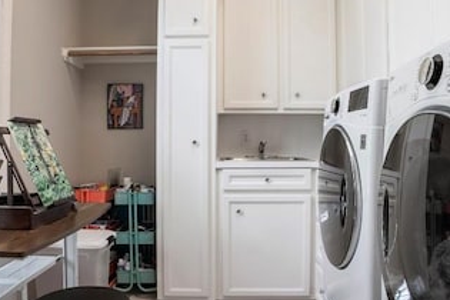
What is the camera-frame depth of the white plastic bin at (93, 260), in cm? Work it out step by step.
Edge pixels: (95, 228), (94, 286)
Physical size across the line of sight ≈ 34.2 cm
Size in the image = sqrt((95 - 94)^2 + (286 - 228)^2) = 58 px
Focal length ≈ 360 px
Depth = focal length * physical size / size in the image = 360 * 34.2 / 58 = 212.3 cm
